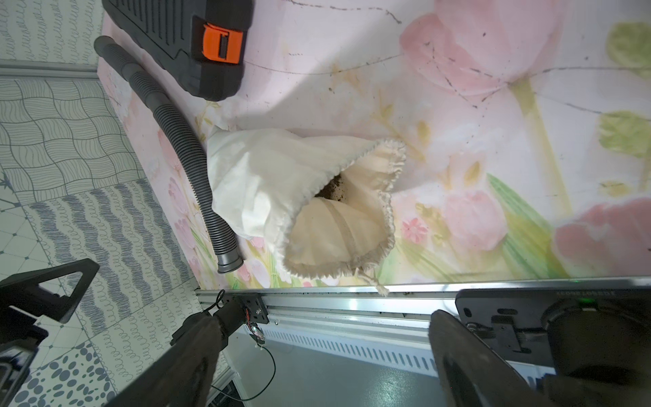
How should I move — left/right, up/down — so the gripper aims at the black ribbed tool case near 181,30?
Left by 0.171 m, up by 0.134 m

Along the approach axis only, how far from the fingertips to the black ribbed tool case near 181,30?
0.261 m

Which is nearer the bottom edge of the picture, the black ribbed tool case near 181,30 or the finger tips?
The finger tips

